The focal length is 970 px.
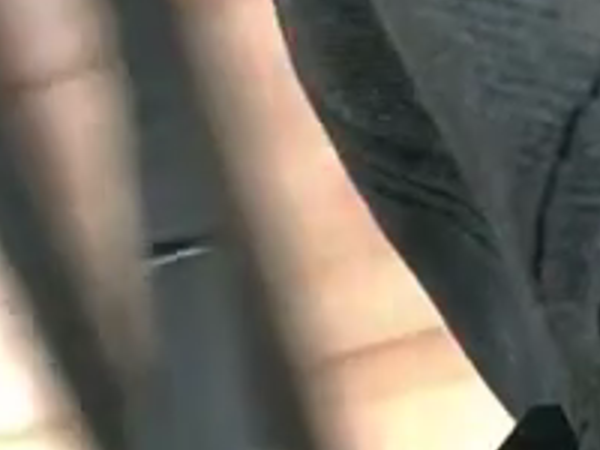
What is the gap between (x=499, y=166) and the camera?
3.78 inches

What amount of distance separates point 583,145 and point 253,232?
220 mm

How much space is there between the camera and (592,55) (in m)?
0.09

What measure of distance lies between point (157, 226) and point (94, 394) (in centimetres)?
6.1

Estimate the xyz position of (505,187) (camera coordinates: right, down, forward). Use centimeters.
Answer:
(2.0, -0.4, 9.5)

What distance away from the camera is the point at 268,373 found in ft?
1.04

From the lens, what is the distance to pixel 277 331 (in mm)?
318

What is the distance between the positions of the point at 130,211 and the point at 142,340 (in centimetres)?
4.2

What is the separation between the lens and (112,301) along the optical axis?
0.999 feet

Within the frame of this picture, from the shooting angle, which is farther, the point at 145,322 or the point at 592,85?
the point at 145,322

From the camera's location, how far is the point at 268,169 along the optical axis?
11.67 inches

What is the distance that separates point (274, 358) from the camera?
319 millimetres

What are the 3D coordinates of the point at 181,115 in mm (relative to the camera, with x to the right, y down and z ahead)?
(-31, -30, 284)

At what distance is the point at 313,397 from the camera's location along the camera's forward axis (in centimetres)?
33.0

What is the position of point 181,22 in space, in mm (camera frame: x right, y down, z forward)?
(-30, -54, 279)

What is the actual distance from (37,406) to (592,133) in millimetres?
262

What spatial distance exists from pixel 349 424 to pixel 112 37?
146 mm

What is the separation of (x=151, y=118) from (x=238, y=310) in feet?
0.21

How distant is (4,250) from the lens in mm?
301
